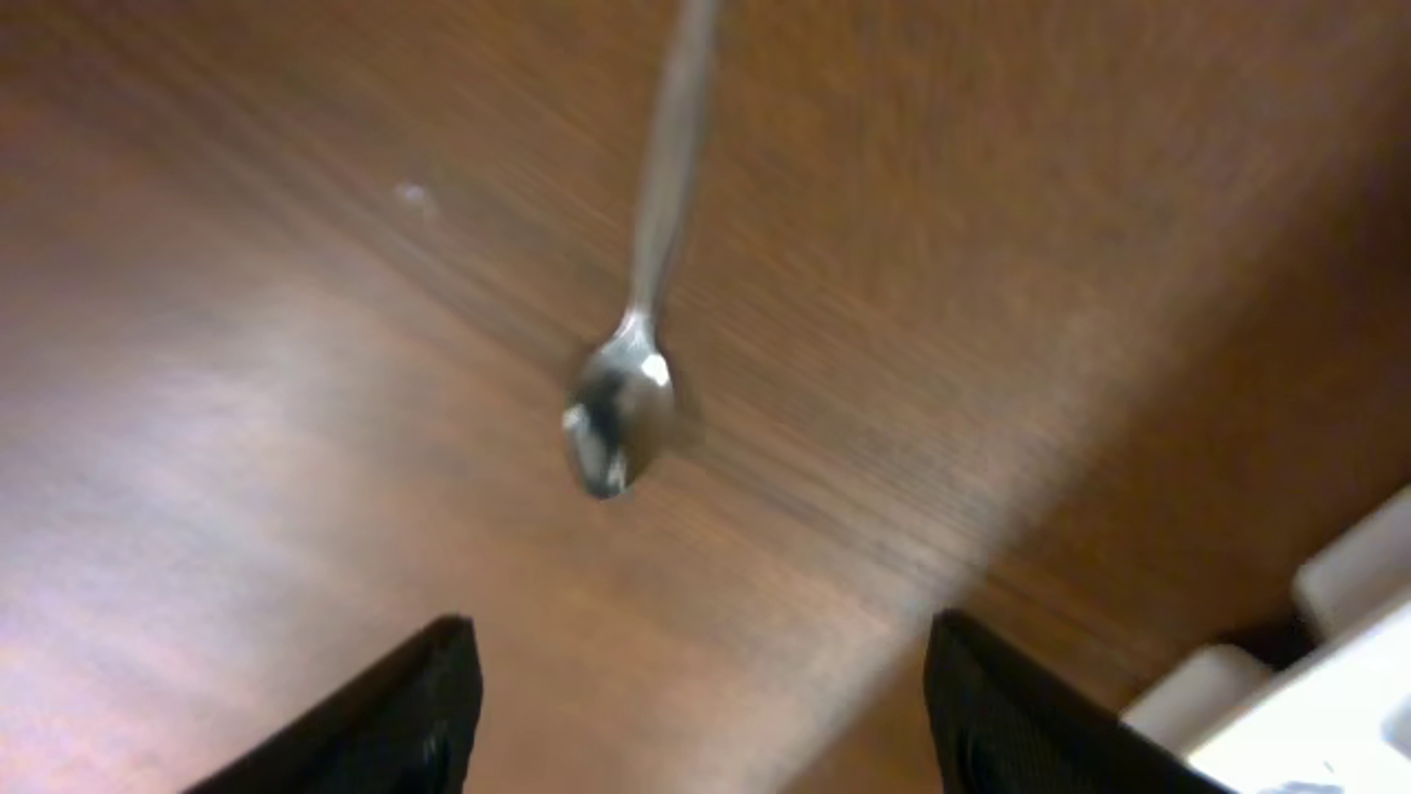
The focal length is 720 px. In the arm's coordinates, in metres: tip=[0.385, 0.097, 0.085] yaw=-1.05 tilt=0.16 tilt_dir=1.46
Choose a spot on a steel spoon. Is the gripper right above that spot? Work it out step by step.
Steel spoon: at (620, 409)
Spot straight below the gripper: (755, 395)
Offset right in the picture ≈ -0.036 m
Offset up in the picture ≈ -0.005 m
Picture right, in the arm's axes = (cos(yaw), sin(yaw)) = (cos(-1.05), sin(-1.05)) = (0.498, -0.867)
Picture up, in the arm's axes = (-sin(yaw), cos(yaw)) = (0.867, 0.498)
Move = offset right × picture right + offset up × picture up = -0.036 × (0.498, -0.867) + (-0.005) × (0.867, 0.498) = (-0.022, 0.029) m
Target = tip + move = (0.385, 0.097) + (-0.022, 0.029) = (0.363, 0.126) m
Length of the move = √((-0.022)² + 0.029²) = 0.036 m
Lined up (within 0.02 m)? 0.036 ≥ 0.02, so no
